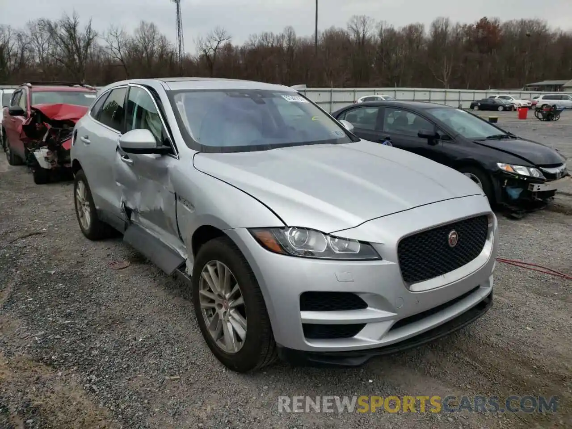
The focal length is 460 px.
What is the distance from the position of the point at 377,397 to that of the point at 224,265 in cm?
114

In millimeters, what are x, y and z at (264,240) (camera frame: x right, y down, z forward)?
(-109, 132, 2359)

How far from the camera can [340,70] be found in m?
71.9

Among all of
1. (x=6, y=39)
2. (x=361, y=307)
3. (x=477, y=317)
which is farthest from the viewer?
(x=6, y=39)

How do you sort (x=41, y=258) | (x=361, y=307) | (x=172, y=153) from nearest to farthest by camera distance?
1. (x=361, y=307)
2. (x=172, y=153)
3. (x=41, y=258)

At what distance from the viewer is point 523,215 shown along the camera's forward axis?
6238 mm

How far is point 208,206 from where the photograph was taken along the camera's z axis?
8.92ft

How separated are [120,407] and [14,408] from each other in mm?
573

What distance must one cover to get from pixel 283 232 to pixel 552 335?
87.9 inches

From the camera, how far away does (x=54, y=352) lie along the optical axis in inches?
119

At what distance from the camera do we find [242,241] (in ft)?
8.03

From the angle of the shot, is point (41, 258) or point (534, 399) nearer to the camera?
point (534, 399)

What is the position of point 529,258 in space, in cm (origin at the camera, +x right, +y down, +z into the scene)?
(252, 45, 475)

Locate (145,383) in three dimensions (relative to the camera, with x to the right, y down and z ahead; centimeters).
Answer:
(-83, 100, 271)

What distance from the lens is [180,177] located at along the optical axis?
121 inches

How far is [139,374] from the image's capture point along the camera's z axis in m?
2.79

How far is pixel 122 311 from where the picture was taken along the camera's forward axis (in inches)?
142

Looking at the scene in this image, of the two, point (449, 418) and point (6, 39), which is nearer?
point (449, 418)

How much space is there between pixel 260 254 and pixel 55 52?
71229 millimetres

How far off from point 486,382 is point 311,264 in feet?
4.48

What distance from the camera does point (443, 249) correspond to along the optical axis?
98.7 inches

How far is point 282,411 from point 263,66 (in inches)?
2814

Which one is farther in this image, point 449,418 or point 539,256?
point 539,256
